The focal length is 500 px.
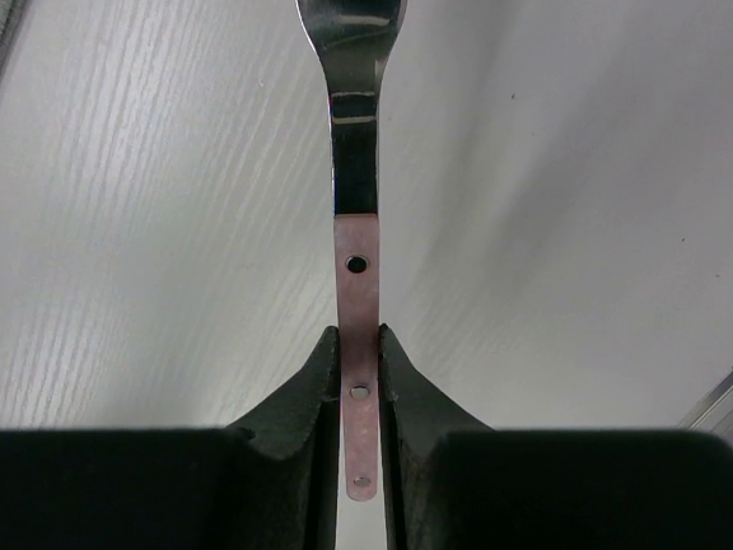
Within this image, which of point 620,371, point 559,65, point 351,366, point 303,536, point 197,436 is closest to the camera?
point 197,436

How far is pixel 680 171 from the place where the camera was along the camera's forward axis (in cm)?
17.5

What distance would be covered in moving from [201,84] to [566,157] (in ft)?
0.428

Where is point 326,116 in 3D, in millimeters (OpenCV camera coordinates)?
(-14, -55, 174)

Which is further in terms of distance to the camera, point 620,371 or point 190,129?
point 620,371

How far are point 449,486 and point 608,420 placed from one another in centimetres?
21.0

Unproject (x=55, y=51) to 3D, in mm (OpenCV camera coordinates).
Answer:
(-108, -77, 169)

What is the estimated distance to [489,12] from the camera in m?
0.158

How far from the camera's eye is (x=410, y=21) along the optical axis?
160 mm

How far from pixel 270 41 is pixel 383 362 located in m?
0.115

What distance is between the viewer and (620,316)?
19.8 cm

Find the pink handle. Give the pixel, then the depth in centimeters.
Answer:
(358, 334), 13.7 centimeters

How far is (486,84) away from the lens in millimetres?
167

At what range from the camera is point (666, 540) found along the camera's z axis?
1.16 inches

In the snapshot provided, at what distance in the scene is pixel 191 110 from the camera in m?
0.175

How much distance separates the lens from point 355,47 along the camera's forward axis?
10.5cm

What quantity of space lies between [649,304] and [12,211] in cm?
25.4

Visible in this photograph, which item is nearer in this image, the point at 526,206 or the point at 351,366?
the point at 351,366
